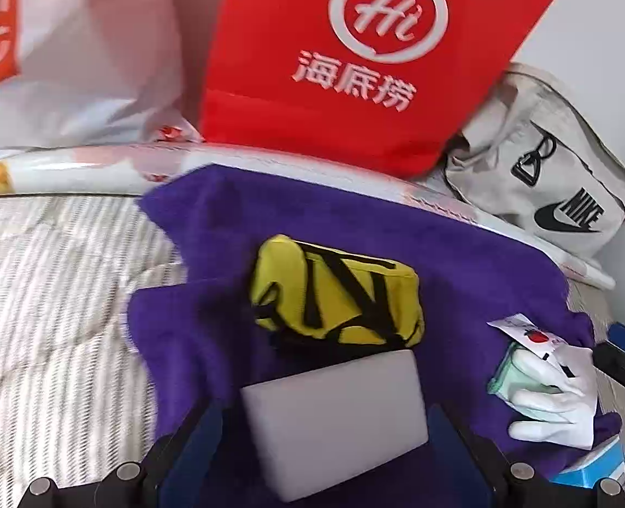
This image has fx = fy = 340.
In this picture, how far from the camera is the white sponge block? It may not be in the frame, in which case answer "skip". The camera is 12 cm from the white sponge block.
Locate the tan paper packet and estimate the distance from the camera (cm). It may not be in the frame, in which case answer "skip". skip
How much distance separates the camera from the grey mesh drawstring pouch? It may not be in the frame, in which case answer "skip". skip
